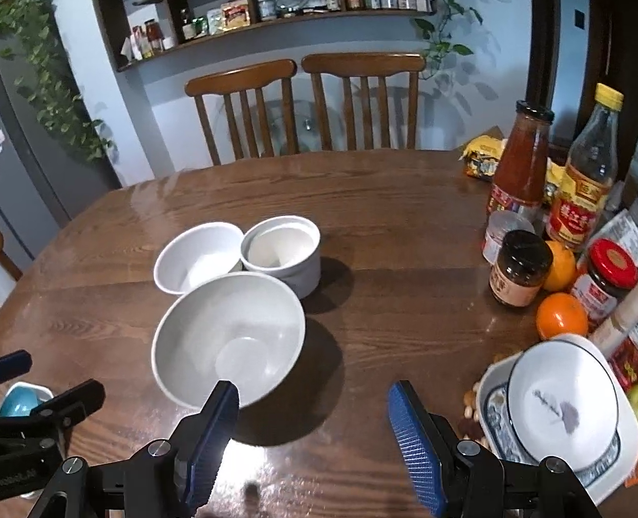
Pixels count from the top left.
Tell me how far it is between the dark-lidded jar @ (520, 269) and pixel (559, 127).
~127.6 inches

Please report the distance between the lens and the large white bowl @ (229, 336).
Looks like 11.8 inches.

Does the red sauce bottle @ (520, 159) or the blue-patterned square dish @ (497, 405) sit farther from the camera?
The red sauce bottle sits farther back.

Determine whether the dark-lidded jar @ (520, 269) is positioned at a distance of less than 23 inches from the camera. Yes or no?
yes

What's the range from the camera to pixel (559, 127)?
Around 88.5 inches.

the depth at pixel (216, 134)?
It's about 51.7 inches away.

